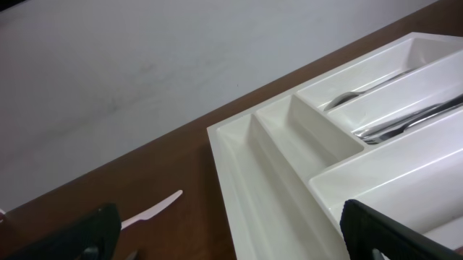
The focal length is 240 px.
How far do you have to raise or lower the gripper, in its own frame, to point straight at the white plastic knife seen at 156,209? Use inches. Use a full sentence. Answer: The up/down offset of the white plastic knife seen at 156,209 from the tool axis, in the end effector's frame, is 8.5 inches down.
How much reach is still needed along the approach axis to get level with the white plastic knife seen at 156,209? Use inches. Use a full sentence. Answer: The forward offset of the white plastic knife seen at 156,209 from the gripper's fingertips along the approach axis is 8.7 inches.
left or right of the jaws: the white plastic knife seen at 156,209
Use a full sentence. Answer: In this image, the white plastic knife seen at 156,209 sits on the gripper's left.
